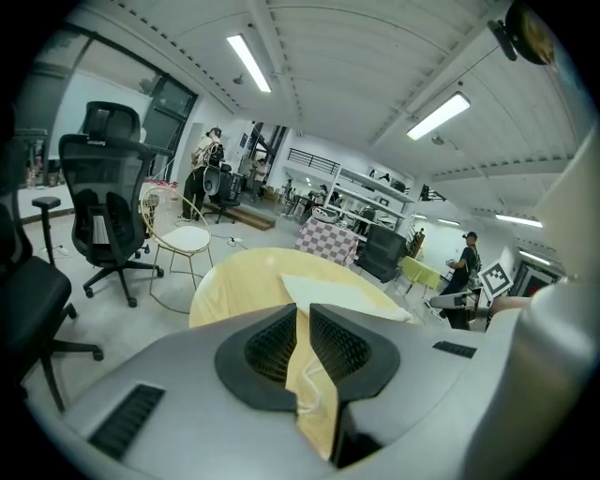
Looking at this photo, what's the depth of the surface at (234, 248)? In m, please. -> about 1.89 meters
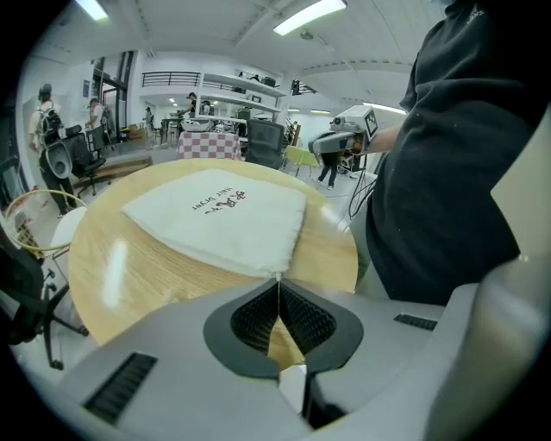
Looking at this photo, what's the depth of the surface at (184, 176)? In m, please. -> about 0.29 meters
